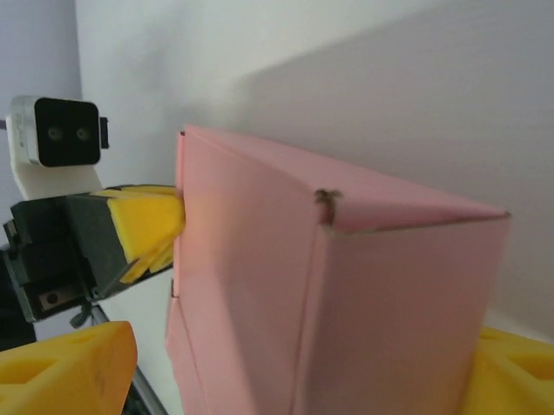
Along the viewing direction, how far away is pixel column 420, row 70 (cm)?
11.5 cm from the camera.
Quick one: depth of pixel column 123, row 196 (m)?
Pixel column 123, row 196 sits about 0.163 m away.
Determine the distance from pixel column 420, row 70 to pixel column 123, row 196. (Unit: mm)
It comes to 138 mm.
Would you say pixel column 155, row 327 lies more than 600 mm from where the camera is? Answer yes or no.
No.
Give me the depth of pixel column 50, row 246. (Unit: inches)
The depth is 7.1 in.
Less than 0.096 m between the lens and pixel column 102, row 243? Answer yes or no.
No.
